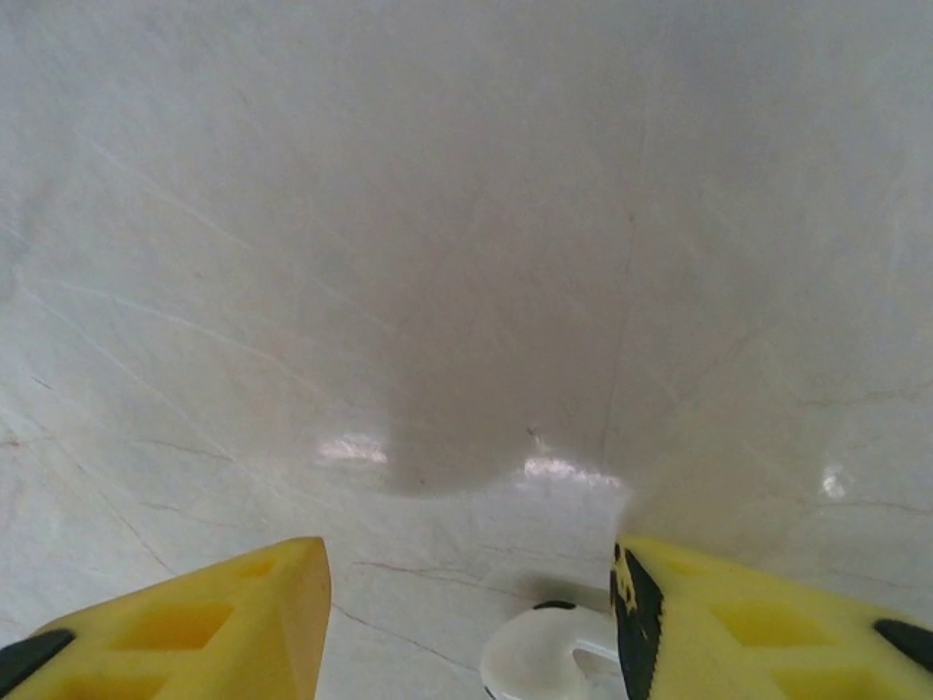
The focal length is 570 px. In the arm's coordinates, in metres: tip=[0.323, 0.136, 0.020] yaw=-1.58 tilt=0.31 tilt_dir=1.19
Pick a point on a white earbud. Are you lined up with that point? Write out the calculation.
White earbud: pixel (543, 658)
Going straight down, the gripper lands at: (482, 535)
Error right in the picture ≈ 0.012 m
Error up in the picture ≈ -0.020 m
Picture right, in the arm's axes = (cos(yaw), sin(yaw)) = (cos(-1.58), sin(-1.58)) = (-0.009, -1.000)
Picture up, in the arm's axes = (-sin(yaw), cos(yaw)) = (1.000, -0.009)
Move = error right × picture right + error up × picture up = 0.012 × (-0.009, -1.000) + (-0.020) × (1.000, -0.009) = (-0.020, -0.012) m
New position = tip + move = (0.323, 0.136) + (-0.020, -0.012) = (0.303, 0.124) m
Distance to move = √((-0.020)² + (-0.012)²) = 0.023 m
Lined up (within 0.02 m)? 0.023 ≥ 0.02, so no
